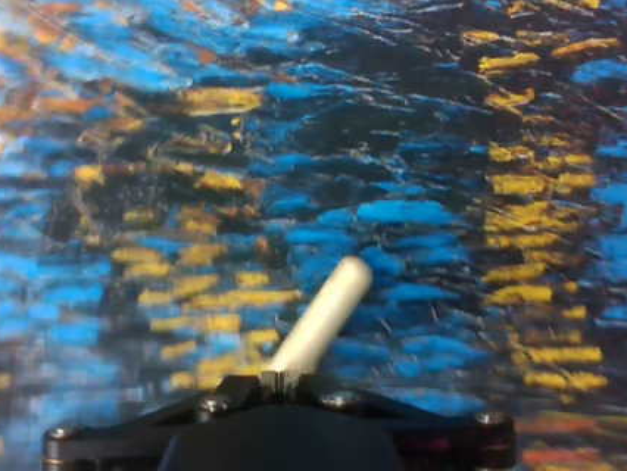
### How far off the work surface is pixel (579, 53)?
approximately 0.0 centimetres

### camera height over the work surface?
approximately 27.4 centimetres

